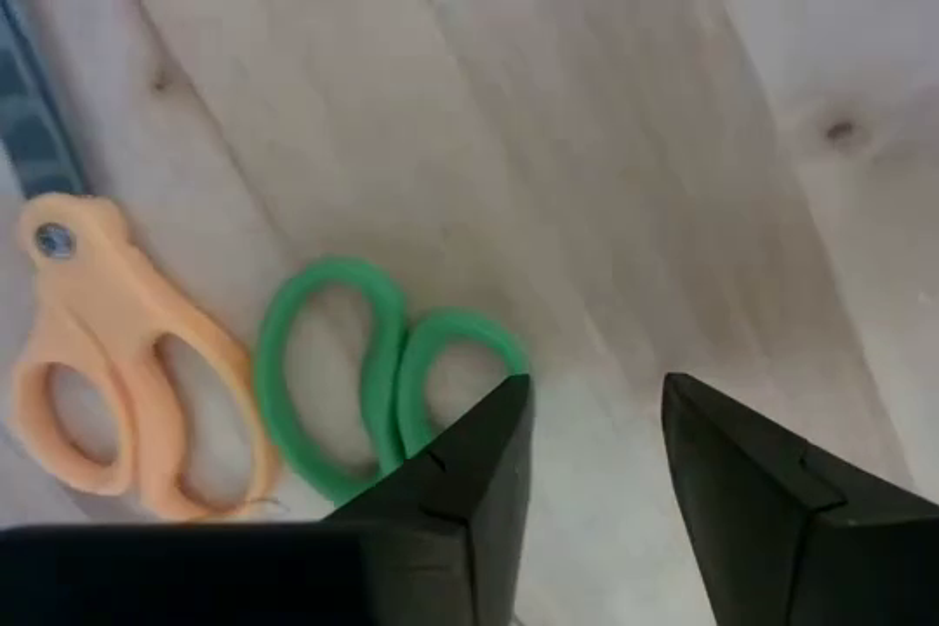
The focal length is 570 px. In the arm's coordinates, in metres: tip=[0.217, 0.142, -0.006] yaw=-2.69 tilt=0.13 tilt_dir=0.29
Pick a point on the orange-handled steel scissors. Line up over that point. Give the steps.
Orange-handled steel scissors: pixel (113, 306)
Spot straight below the gripper: (610, 384)
Error right in the image: about -0.101 m
Error up in the image: about 0.016 m
Image right, in the arm's axes = (cos(yaw), sin(yaw)) = (cos(-2.69), sin(-2.69)) = (-0.900, -0.436)
Image up, in the arm's axes = (-sin(yaw), cos(yaw)) = (0.436, -0.900)
Move = error right * image right + error up * image up = -0.101 * (-0.900, -0.436) + 0.016 * (0.436, -0.900) = (0.098, 0.030) m
Goal = tip + move = (0.217, 0.142) + (0.098, 0.030) = (0.315, 0.172) m
Distance to move = sqrt(0.098^2 + 0.030^2) = 0.102 m
Lined up before moving (within 0.02 m)? 0.102 >= 0.02, so no
